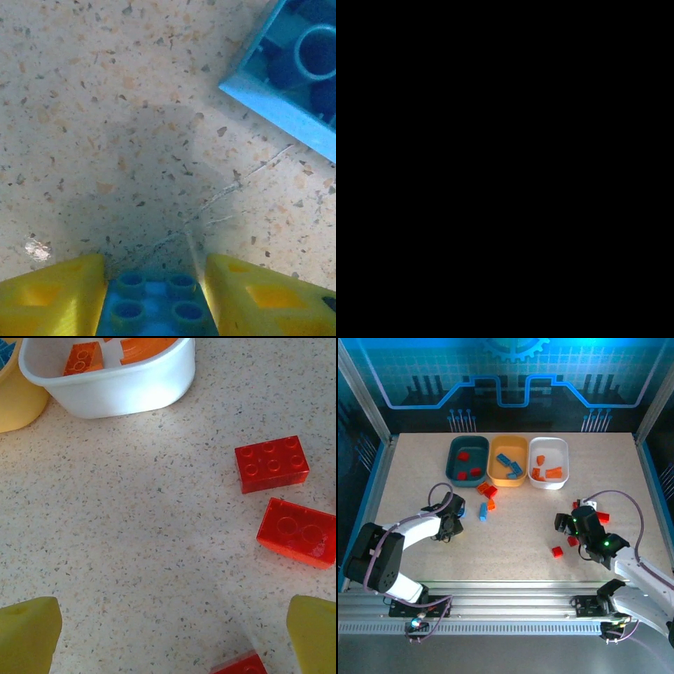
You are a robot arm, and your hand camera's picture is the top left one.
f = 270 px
The distance between the lens and the overturned blue brick at (305, 77) is 0.069m.
The camera sees the surface at (59, 190) at a depth of 0.089m.
Along the camera's viewing axis, the surface at (274, 159) is 0.093m out.
